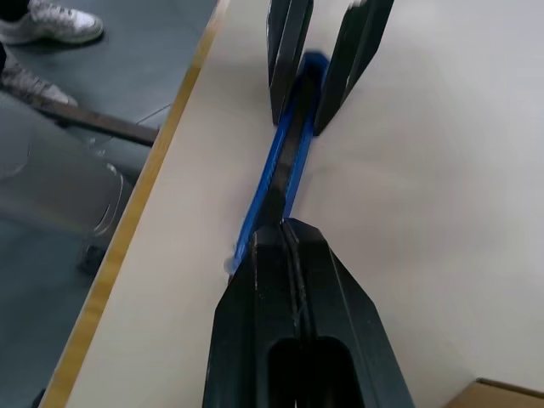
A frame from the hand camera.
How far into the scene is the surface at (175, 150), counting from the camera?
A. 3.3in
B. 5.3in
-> B. 5.3in
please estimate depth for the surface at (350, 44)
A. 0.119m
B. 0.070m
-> A. 0.119m
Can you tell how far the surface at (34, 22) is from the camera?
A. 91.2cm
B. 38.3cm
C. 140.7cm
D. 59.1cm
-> A. 91.2cm
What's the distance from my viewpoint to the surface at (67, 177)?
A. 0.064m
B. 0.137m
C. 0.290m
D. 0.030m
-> C. 0.290m
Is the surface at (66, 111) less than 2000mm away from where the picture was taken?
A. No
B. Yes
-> B. Yes
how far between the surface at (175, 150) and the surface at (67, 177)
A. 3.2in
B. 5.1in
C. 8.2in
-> C. 8.2in
